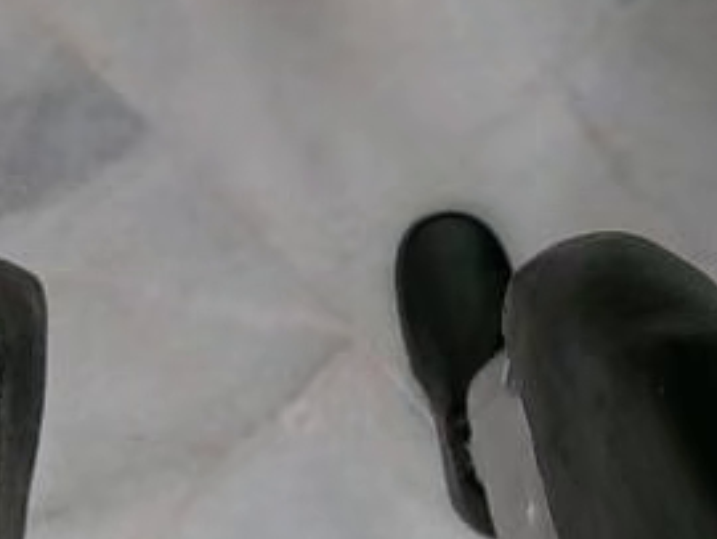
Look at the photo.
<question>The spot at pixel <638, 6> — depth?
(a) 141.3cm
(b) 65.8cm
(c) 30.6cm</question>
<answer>b</answer>
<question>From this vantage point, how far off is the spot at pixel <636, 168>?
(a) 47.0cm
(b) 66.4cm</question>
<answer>b</answer>
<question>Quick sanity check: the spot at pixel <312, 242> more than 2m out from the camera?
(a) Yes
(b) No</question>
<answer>b</answer>
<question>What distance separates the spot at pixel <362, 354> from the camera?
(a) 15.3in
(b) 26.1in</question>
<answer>b</answer>
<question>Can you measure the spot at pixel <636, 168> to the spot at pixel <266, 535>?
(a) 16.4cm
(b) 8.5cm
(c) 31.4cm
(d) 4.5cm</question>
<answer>c</answer>
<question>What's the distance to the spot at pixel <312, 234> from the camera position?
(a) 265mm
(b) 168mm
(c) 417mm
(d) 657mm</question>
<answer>d</answer>
